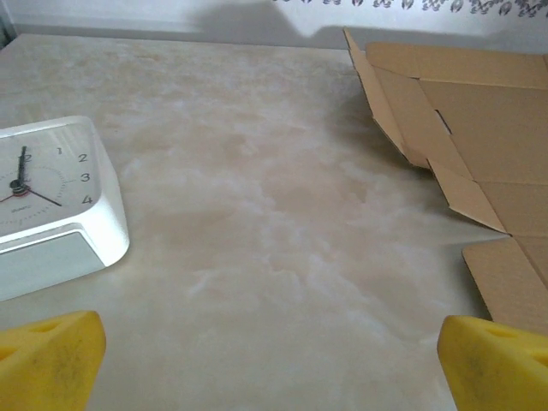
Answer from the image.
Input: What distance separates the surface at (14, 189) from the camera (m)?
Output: approximately 0.164 m
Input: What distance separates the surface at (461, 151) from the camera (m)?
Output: approximately 0.267 m
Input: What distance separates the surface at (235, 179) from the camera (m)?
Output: approximately 0.229 m
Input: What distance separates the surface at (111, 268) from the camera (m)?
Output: approximately 0.177 m
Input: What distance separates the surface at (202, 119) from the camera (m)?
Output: approximately 0.276 m
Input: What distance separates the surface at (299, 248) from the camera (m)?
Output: approximately 0.193 m
